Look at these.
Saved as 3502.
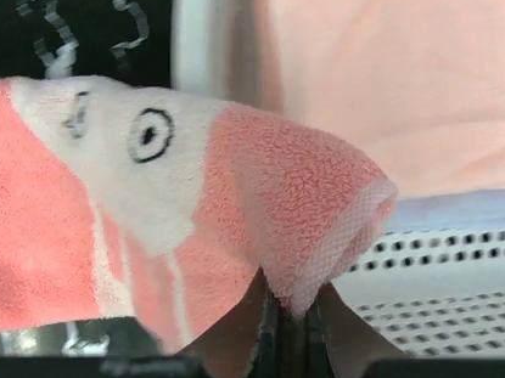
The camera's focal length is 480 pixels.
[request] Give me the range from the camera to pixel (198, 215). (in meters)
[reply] 0.152m
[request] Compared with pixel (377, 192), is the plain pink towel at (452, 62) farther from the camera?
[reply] Yep
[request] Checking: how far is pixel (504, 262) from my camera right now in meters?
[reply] 0.291m
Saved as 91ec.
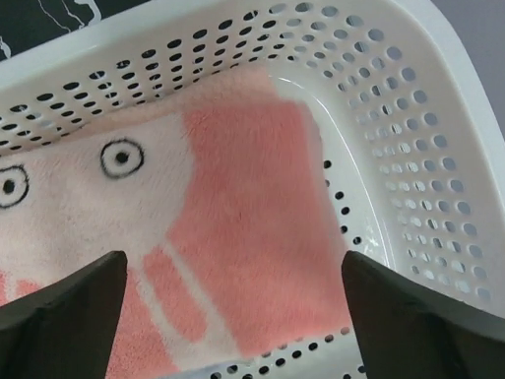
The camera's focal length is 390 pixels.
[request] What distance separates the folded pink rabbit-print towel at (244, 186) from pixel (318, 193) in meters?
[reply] 0.044m
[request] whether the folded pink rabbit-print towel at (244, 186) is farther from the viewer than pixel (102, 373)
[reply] Yep
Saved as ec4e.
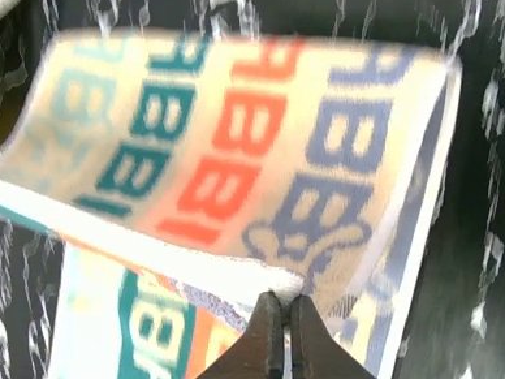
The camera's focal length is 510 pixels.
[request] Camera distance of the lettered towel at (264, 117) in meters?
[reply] 0.250m
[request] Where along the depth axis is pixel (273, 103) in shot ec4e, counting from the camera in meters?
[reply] 0.251m
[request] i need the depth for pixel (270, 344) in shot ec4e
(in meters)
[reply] 0.100m
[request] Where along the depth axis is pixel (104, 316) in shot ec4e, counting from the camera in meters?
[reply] 0.366m
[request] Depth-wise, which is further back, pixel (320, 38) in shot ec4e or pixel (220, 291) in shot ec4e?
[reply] Pixel (320, 38) in shot ec4e
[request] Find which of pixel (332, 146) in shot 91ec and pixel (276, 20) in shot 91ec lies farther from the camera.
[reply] Pixel (332, 146) in shot 91ec
